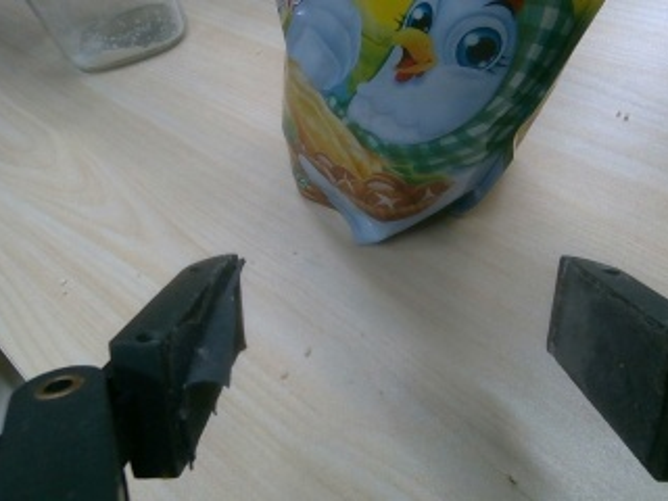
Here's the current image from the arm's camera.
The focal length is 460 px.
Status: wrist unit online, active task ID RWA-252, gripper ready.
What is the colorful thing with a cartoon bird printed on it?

A plastic pouch

Could you work out the distance between the spot at column 491, row 293 and the spot at column 547, row 216 in millimetres? Leave out the unit.

38

How far from the pouch at pixel column 414, row 84 is the spot at column 57, row 261 in millimetres? Leave out the unit.

155

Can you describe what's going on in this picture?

A robot gripper's two dark jaws are open over a pale wood-grain tabletop, with a brightly printed package standing ahead and a clear container off in the corner.

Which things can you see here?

A printed pouch, a clear container, two black gripper jaws and a light wood-grain table.

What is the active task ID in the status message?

RWA-252

Distance from the spot at column 213, row 330 to the spot at column 643, row 209 in millimetres? Leave out the unit.

147

So which is further, the pouch at pixel column 414, row 84 or the spot at column 643, row 209?

spot at column 643, row 209

